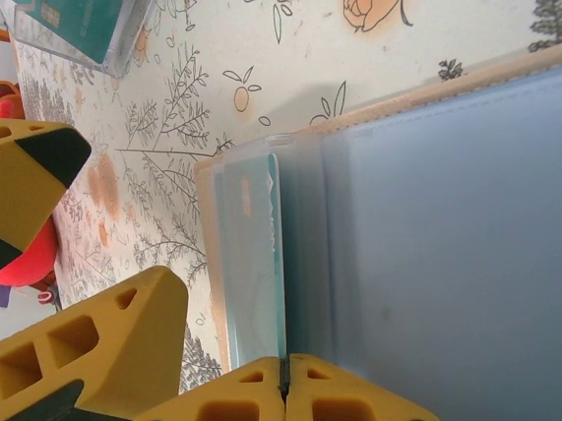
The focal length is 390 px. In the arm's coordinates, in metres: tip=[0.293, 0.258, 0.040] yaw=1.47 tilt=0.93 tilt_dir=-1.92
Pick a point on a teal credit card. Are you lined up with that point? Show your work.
Teal credit card: at (82, 22)
Going straight down, the gripper lands at: (351, 345)
Gap right in the image ~ -0.155 m
Gap up in the image ~ 0.108 m
Image right, in the arm's axes = (cos(yaw), sin(yaw)) = (cos(1.47), sin(1.47)) = (0.101, 0.995)
Image up, in the arm's axes = (-sin(yaw), cos(yaw)) = (-0.995, 0.101)
Move = gap right * image right + gap up * image up = -0.155 * (0.101, 0.995) + 0.108 * (-0.995, 0.101) = (-0.123, -0.143) m
New position = tip + move = (0.293, 0.258) + (-0.123, -0.143) = (0.170, 0.115) m
Distance to move = sqrt((-0.123)**2 + (-0.143)**2) = 0.189 m
Lined up (within 0.02 m)? 0.189 >= 0.02, so no
